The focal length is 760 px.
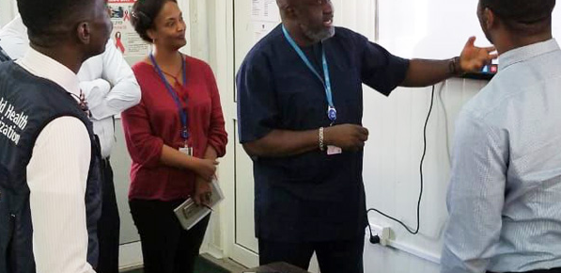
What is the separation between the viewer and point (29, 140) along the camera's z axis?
1.44m

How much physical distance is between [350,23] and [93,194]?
2.49 m

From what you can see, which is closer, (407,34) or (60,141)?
(60,141)

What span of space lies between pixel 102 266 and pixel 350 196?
1039mm

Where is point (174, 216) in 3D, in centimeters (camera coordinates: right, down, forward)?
(-42, 32, 305)

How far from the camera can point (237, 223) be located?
5087 mm

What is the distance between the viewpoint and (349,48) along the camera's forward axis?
2675 millimetres

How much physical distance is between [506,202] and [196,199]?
1.52m

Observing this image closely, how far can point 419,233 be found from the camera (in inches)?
140

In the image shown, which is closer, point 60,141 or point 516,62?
point 60,141

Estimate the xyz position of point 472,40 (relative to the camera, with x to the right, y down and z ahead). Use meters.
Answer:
(0.67, -0.34, 2.62)

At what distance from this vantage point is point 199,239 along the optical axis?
125 inches

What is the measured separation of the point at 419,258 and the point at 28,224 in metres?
2.42

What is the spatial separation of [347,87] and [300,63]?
193mm

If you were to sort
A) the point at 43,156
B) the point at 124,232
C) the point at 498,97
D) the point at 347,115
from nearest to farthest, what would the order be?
the point at 43,156 < the point at 498,97 < the point at 347,115 < the point at 124,232

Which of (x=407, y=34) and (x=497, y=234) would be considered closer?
(x=497, y=234)

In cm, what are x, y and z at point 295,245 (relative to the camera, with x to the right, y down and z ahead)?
(5, 37, 260)

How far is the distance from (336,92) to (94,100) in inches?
35.4

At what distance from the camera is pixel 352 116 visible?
2.62 metres

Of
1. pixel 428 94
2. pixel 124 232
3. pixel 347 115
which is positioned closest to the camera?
pixel 347 115

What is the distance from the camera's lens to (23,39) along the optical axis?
279 cm

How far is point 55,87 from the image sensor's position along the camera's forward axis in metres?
1.52

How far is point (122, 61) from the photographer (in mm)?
3046
